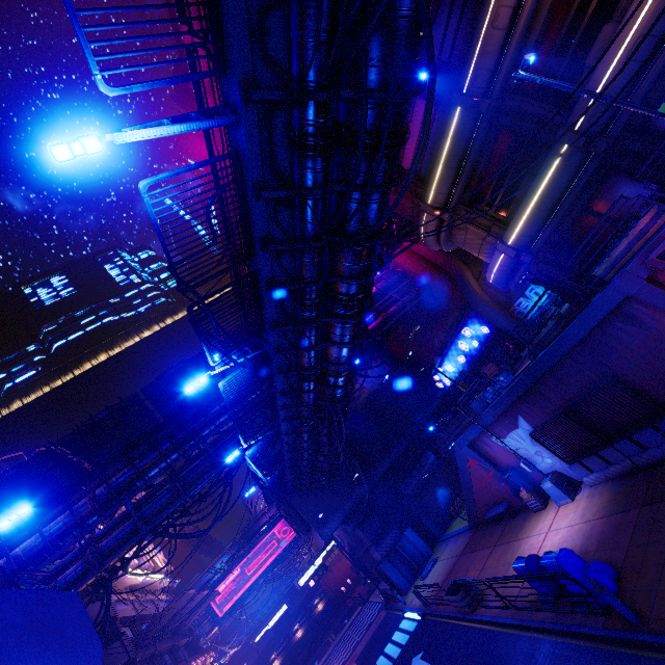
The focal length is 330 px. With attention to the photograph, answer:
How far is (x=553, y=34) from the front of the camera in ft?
40.1

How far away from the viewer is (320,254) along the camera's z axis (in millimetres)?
9719

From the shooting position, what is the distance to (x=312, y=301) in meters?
11.0

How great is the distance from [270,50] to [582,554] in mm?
16487

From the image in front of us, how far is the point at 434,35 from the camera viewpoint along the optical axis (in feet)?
48.6

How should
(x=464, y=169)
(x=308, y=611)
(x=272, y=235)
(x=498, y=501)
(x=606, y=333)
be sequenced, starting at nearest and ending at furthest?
(x=272, y=235), (x=606, y=333), (x=464, y=169), (x=498, y=501), (x=308, y=611)

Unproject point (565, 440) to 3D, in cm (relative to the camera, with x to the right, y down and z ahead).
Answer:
(938, 432, 1337)

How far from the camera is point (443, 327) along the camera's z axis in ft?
111

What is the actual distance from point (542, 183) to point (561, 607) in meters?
15.1

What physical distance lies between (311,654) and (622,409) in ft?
210

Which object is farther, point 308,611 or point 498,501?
point 308,611

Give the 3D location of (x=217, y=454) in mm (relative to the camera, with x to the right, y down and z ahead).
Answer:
(-7349, 7814, 21281)

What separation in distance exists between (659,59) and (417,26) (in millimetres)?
9816

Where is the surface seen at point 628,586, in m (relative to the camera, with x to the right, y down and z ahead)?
(7.56, 6.49, 8.50)

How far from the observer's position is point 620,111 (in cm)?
1148

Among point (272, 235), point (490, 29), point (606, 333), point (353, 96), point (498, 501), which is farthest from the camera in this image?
point (498, 501)

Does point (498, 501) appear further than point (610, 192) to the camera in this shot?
Yes

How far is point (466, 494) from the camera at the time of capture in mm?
21547

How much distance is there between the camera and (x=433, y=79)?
17.7ft

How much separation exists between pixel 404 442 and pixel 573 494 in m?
22.5

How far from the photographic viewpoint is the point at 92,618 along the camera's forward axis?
74.1 feet

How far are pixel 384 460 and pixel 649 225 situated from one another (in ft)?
99.4

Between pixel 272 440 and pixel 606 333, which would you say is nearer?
pixel 606 333
